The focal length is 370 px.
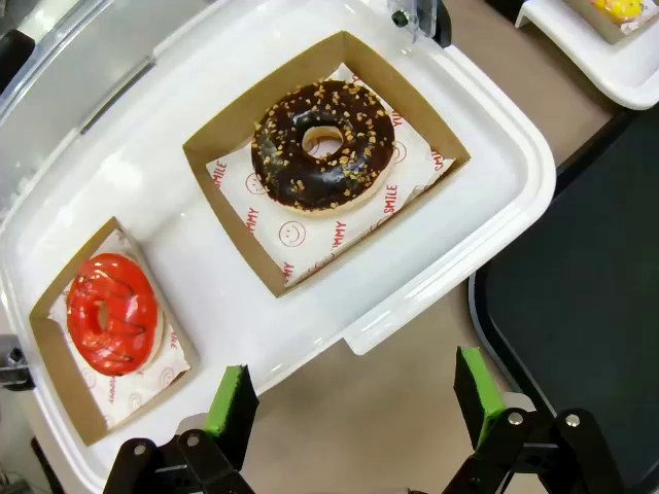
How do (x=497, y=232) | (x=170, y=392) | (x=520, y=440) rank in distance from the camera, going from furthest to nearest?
(x=170, y=392) → (x=497, y=232) → (x=520, y=440)

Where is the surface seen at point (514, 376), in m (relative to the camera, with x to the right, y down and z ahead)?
(0.117, 0.073, 0.220)

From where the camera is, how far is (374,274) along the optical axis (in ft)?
0.77

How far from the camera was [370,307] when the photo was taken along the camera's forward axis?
0.23 metres

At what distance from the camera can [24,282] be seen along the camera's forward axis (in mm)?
295

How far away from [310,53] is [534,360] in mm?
259

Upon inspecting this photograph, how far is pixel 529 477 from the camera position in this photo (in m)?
0.21

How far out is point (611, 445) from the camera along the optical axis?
201 millimetres

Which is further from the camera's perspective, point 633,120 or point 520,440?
point 633,120

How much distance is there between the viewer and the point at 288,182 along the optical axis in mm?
214

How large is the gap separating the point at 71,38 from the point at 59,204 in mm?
167

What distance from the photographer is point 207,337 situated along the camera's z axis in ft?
0.83

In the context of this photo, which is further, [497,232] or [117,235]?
[117,235]

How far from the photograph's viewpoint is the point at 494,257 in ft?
0.75

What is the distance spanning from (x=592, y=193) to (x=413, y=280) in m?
0.15

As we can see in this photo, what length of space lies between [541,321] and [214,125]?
0.26 m

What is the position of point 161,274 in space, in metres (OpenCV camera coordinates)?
(-0.135, 0.006, 0.264)

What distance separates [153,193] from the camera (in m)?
0.27

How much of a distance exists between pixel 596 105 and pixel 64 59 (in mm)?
426

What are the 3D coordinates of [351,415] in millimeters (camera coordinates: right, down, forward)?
(10, 101, 238)

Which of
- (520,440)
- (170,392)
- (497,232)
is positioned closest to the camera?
(520,440)

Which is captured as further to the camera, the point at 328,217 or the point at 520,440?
the point at 328,217

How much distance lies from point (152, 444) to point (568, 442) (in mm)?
116
